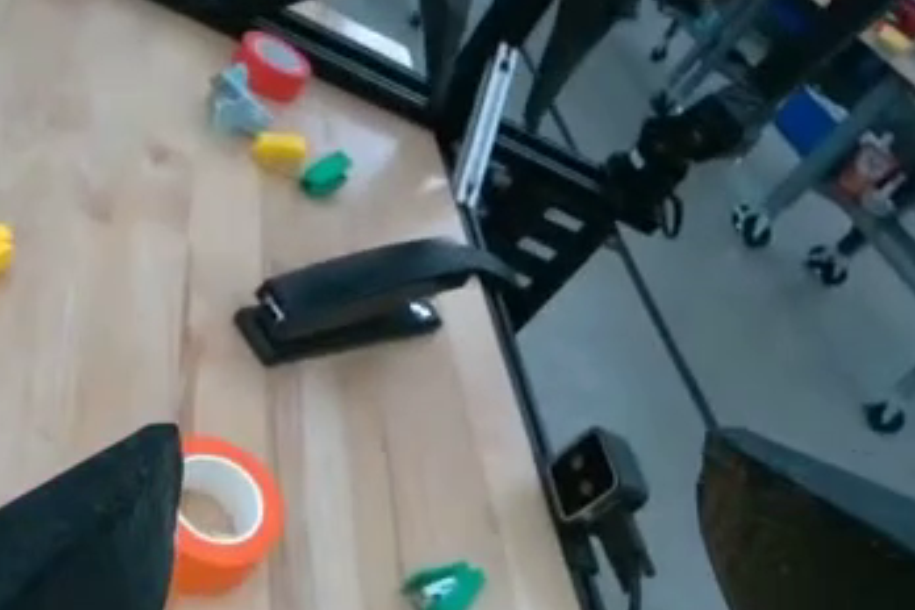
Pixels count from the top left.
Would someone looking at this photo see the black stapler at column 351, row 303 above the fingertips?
Yes

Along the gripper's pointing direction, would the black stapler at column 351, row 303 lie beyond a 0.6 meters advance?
No

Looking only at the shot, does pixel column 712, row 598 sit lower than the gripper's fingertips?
Yes

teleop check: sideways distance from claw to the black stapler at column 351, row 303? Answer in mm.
13 left

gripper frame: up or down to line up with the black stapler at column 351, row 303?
down

